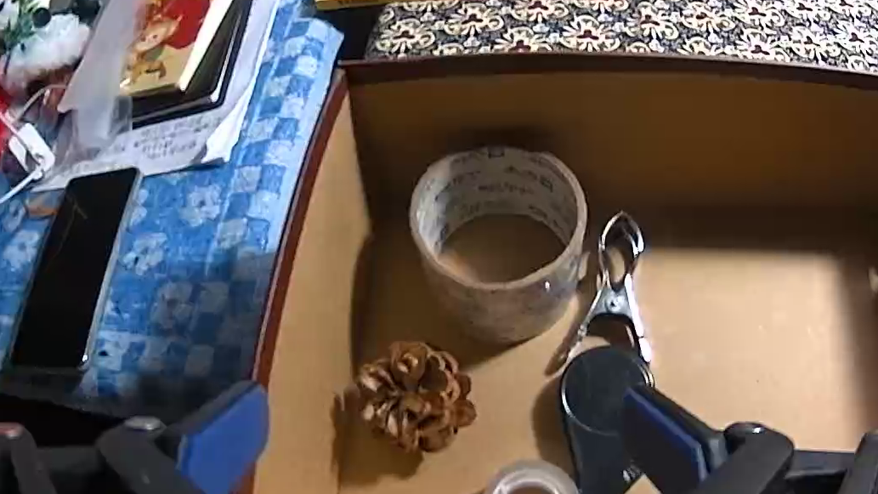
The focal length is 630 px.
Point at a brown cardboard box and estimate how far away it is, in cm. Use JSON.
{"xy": [646, 116], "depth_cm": 28.1}
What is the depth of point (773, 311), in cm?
29.3
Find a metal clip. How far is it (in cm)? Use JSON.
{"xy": [613, 299], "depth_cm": 29.2}
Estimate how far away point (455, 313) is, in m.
0.287
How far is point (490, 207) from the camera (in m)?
0.332
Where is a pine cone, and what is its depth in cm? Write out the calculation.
Position in the image: (416, 396)
Endpoints: (374, 429), (460, 365)
Size in the image = √((460 - 374)² + (429 - 365)²) = 107 px
Physical size ≈ 4.6 cm
Distance from the camera = focal length × physical size / size in the image = 630 × 4.6 / 107 = 27.1 cm
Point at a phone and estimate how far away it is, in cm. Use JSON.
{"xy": [76, 260], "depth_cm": 36.9}
